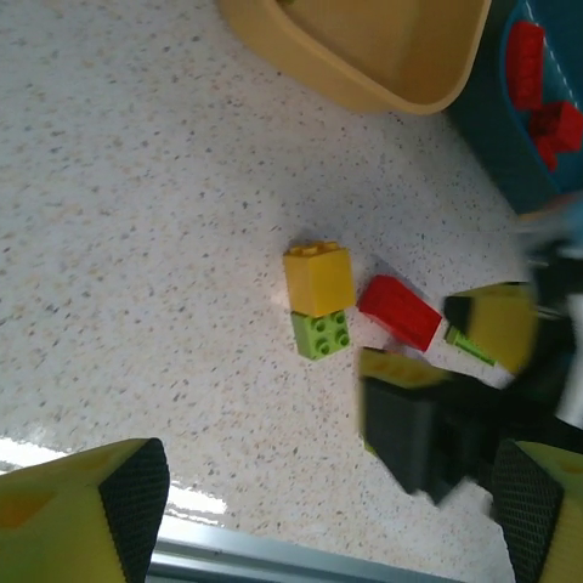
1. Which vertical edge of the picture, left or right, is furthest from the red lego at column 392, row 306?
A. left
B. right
A. left
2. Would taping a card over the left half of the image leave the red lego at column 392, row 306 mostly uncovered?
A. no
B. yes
B. yes
